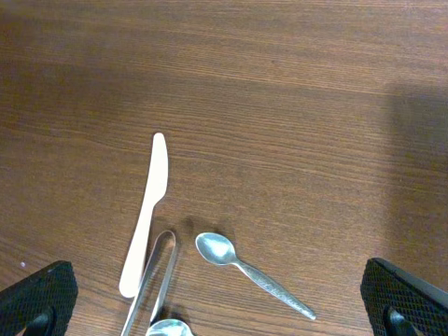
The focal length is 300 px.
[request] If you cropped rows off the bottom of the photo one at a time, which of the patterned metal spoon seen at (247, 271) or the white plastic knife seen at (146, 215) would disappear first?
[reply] the patterned metal spoon
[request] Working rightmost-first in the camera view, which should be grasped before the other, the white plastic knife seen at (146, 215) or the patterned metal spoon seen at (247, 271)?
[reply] the patterned metal spoon
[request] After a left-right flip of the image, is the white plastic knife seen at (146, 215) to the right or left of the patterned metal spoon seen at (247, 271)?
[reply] right
